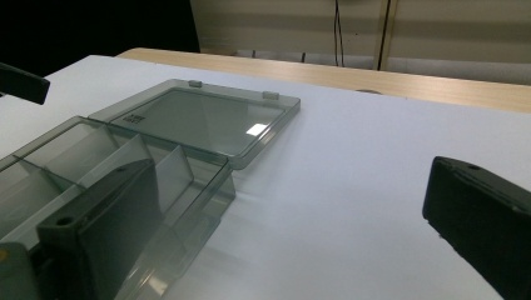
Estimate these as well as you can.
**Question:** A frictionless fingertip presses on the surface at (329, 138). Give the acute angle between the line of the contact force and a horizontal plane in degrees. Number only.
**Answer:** 90

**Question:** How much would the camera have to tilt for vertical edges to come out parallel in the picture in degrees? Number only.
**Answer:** 41

